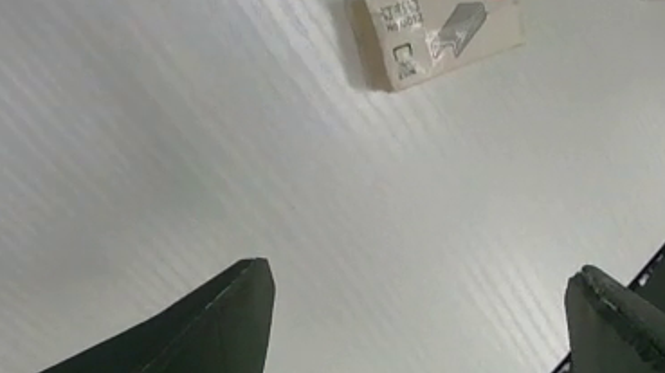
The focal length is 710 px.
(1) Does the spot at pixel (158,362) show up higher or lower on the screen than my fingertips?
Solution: lower
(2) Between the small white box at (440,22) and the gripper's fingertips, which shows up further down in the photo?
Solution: the gripper's fingertips
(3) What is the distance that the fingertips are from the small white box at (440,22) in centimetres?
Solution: 10.1 centimeters
